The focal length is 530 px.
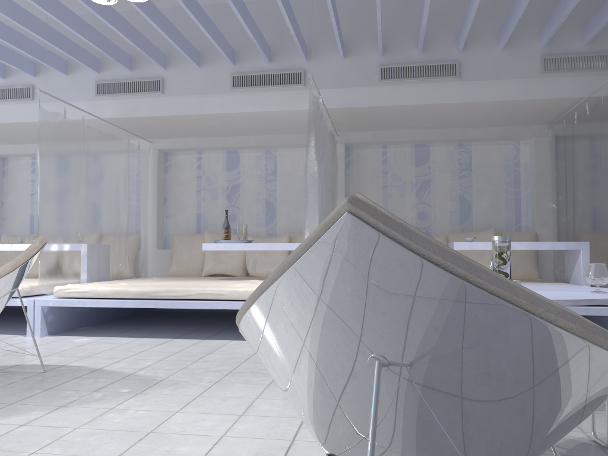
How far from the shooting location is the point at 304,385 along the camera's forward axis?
3.58 ft

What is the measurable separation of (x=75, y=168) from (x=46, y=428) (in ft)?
10.5

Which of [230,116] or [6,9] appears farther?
[230,116]

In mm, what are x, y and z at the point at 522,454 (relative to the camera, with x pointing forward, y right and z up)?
(966, 402, -416)

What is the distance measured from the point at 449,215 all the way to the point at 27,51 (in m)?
4.48

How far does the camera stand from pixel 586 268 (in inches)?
168

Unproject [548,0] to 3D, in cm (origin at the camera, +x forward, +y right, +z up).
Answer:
(461, 215, 199)

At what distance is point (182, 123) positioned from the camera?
214 inches

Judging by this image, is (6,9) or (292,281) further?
(6,9)

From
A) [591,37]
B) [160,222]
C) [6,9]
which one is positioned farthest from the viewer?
[160,222]

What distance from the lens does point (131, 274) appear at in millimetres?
5637

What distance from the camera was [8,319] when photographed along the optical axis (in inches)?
208

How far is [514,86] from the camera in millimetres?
4629

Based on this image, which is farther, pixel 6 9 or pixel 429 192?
pixel 429 192

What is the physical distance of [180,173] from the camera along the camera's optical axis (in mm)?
6356

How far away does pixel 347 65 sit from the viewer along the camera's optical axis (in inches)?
192

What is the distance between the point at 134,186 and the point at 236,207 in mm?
1167

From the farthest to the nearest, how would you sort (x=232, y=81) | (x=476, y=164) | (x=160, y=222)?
(x=160, y=222) → (x=476, y=164) → (x=232, y=81)

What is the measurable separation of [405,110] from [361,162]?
117 cm

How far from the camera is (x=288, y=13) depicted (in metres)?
4.02

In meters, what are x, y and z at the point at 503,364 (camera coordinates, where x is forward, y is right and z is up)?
(0.87, 0.33, -0.23)

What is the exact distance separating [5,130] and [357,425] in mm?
5950

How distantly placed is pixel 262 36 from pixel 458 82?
180 cm
